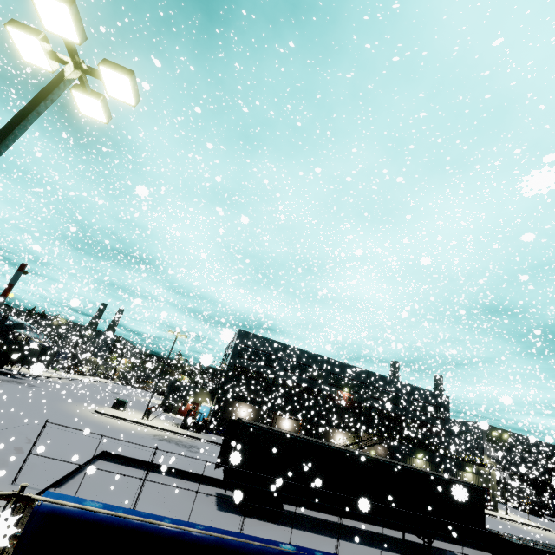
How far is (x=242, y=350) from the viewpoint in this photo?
45.2m

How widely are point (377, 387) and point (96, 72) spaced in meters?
53.5

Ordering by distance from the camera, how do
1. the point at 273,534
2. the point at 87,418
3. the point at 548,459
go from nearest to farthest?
the point at 273,534, the point at 87,418, the point at 548,459

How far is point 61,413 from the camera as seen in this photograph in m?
23.9

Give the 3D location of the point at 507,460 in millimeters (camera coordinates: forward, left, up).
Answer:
(67562, -56056, -44655)

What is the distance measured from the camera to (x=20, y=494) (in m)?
2.89

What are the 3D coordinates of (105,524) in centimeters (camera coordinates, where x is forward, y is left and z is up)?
(295, 183, -262)

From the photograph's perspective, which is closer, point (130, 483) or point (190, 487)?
point (130, 483)

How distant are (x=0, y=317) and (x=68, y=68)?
60.9 metres

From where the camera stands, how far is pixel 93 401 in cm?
3619

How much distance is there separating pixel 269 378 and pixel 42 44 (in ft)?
135

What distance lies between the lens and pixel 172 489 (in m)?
14.5

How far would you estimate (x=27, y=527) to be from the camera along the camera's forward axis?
2.78 metres

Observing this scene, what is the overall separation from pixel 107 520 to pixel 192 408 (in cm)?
5024

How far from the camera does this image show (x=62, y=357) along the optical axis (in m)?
75.7

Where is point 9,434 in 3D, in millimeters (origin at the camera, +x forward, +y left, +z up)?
(14375, 13858, -8108)

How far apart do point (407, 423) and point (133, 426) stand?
40.3 metres

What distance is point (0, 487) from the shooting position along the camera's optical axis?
29.9ft

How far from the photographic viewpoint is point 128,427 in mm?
26156

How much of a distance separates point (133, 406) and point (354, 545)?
36630 mm

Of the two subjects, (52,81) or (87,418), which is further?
(87,418)

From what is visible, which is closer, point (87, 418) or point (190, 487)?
point (190, 487)

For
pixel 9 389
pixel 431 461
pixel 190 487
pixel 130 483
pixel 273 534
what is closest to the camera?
pixel 273 534
